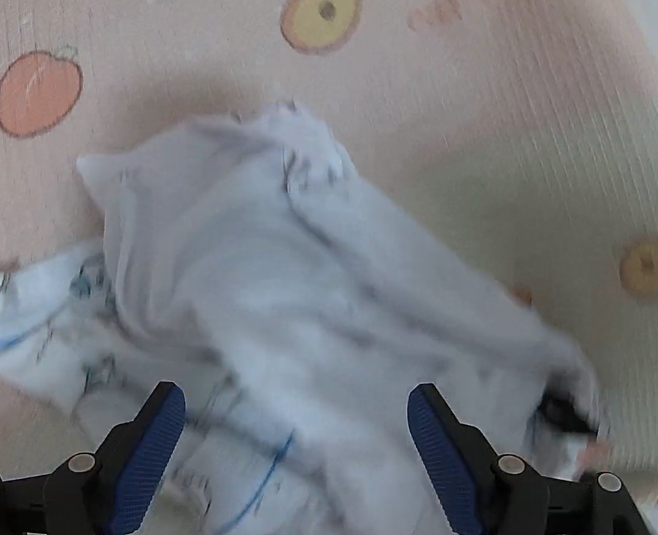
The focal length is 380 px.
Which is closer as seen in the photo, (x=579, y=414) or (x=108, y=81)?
(x=108, y=81)

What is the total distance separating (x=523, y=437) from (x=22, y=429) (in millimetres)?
358

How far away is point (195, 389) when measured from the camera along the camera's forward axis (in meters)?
0.163

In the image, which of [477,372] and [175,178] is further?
[477,372]

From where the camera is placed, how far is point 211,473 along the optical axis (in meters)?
0.149

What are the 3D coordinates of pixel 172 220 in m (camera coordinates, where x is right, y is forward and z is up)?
(-0.077, 0.174, 0.024)

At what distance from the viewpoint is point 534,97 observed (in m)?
0.253

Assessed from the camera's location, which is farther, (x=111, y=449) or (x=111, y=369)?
(x=111, y=369)

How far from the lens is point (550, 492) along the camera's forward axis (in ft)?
0.213

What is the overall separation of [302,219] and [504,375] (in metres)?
0.200

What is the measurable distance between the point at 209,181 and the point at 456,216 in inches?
7.83

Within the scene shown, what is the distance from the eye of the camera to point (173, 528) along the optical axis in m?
0.149

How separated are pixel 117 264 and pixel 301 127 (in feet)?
0.478

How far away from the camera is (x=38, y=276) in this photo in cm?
14.4

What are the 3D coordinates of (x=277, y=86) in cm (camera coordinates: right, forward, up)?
(-3.4, 24.3, 12.8)

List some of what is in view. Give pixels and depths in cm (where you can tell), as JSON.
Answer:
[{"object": "pink blanket", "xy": [148, 23]}, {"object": "crumpled white shirt", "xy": [300, 309], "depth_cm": 19.9}]

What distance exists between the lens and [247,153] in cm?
22.2

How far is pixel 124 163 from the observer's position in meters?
0.174
